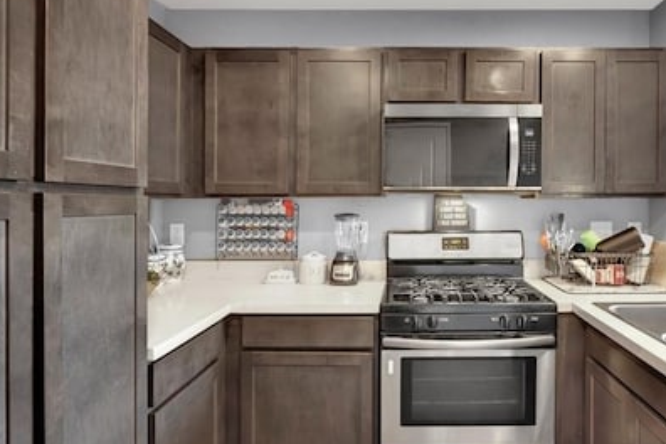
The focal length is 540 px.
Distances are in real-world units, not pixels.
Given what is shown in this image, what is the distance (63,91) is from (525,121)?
6.99ft

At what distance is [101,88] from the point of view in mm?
1337

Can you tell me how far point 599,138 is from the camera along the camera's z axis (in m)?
2.66

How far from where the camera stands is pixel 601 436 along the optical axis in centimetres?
215

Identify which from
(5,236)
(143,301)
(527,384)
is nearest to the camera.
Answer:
(5,236)

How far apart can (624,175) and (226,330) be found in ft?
6.96

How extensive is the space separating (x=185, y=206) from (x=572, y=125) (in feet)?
7.25

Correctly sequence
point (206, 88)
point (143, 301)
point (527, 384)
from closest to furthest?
point (143, 301) → point (527, 384) → point (206, 88)

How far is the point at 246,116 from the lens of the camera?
9.41ft

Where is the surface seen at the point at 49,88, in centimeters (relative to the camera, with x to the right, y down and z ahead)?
(-55, -27, 114)

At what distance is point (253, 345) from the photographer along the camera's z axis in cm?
249

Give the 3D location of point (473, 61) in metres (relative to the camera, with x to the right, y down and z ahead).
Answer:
(0.73, -0.84, 2.70)

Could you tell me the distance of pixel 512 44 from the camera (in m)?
2.96

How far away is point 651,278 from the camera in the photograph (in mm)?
2615

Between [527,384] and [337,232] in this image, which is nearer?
[527,384]

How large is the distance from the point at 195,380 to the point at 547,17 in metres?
2.59

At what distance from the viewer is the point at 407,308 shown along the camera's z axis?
2.38m

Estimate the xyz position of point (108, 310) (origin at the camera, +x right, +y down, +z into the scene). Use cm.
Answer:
(-53, 21, 140)

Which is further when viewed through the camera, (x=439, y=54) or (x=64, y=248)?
(x=439, y=54)

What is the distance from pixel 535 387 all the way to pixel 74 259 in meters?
1.91

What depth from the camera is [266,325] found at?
8.13 ft

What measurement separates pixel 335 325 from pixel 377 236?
825mm
